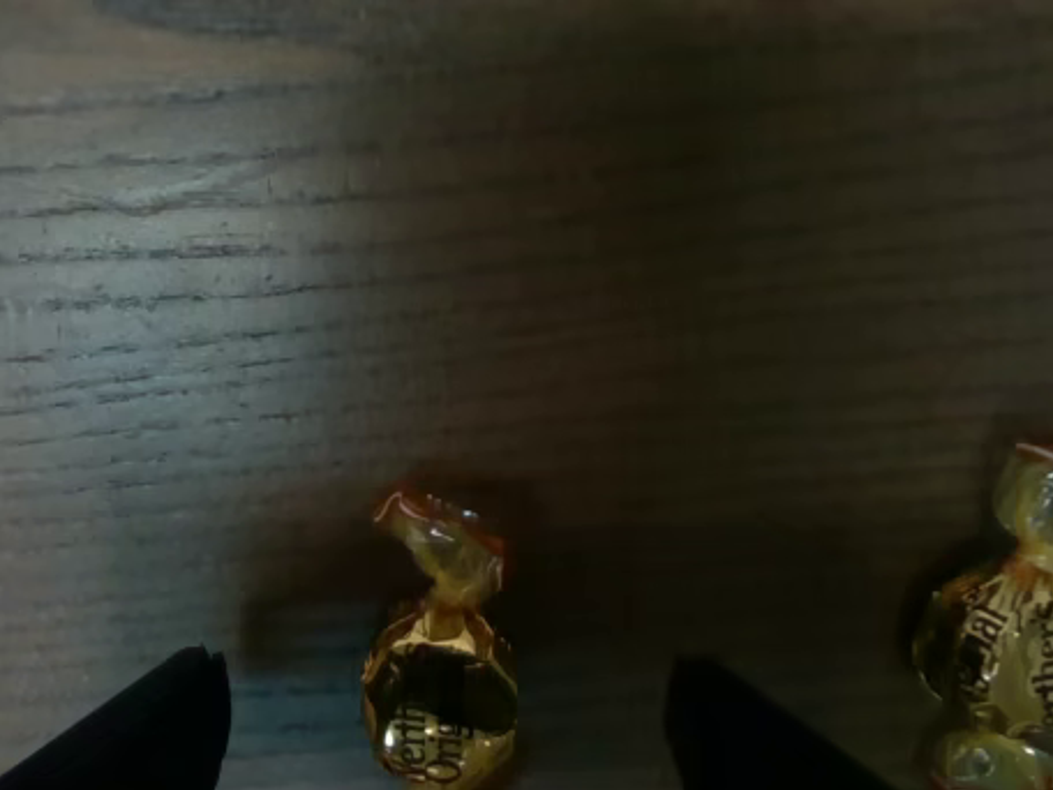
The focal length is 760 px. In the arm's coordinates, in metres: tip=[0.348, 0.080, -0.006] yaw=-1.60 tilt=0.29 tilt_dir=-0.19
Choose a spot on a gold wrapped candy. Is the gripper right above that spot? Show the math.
Gold wrapped candy: at (442, 680)
Where the gripper would land: (460, 655)
Error right in the picture: about -0.002 m
Error up in the picture: about 0.002 m
Picture right, in the arm's axes = (cos(yaw), sin(yaw)) = (cos(-1.60), sin(-1.60)) = (-0.029, -1.000)
Picture up, in the arm's axes = (-sin(yaw), cos(yaw)) = (1.000, -0.029)
Move = error right * picture right + error up * picture up = -0.002 * (-0.029, -1.000) + 0.002 * (1.000, -0.029) = (0.002, 0.002) m
Goal = tip + move = (0.348, 0.080) + (0.002, 0.002) = (0.350, 0.082) m
Length of the move = sqrt(0.002^2 + 0.002^2) = 0.003 m
Lined up (within 0.02 m)? 0.003 < 0.02, so yes
